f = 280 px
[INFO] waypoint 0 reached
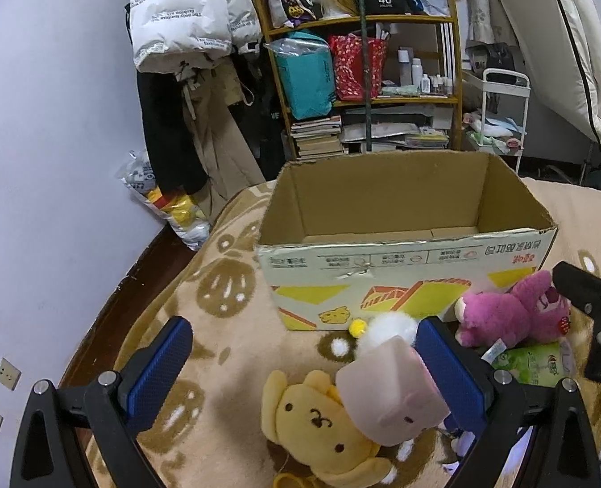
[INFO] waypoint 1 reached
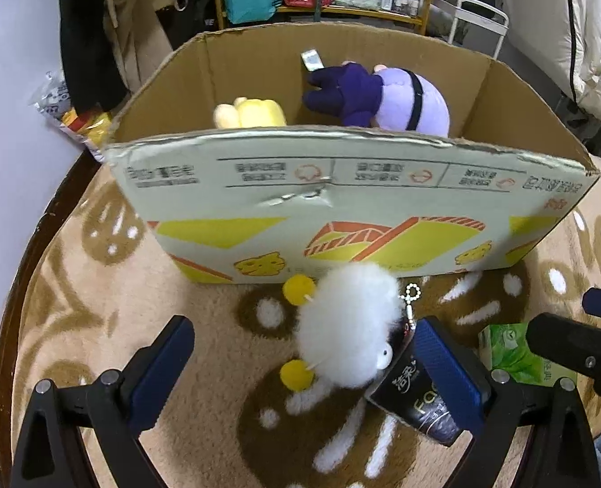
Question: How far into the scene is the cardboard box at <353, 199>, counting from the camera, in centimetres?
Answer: 9.8 cm.

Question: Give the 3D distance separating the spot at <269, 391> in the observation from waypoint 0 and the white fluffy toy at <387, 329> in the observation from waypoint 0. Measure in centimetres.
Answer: 10.2 cm.

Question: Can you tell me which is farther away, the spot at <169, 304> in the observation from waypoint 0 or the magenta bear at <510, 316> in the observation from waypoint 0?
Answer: The spot at <169, 304> in the observation from waypoint 0.

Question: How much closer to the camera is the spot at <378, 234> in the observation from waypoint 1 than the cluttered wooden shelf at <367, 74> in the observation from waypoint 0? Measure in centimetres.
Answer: 65.6 cm.

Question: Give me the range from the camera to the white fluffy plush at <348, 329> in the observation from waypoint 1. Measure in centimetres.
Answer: 10.8 cm.

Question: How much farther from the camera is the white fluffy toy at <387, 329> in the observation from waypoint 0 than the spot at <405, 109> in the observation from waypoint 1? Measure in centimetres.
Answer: 4.4 cm.

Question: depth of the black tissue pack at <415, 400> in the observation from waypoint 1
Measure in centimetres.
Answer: 11.9 cm.

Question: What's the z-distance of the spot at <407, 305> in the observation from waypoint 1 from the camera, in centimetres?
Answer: 16.2 cm.

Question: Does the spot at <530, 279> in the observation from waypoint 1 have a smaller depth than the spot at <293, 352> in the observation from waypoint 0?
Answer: Yes.

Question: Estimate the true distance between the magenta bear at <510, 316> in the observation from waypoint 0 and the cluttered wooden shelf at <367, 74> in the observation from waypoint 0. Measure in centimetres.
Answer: 87.3 cm.

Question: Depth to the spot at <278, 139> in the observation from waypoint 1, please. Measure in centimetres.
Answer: 7.3 cm.

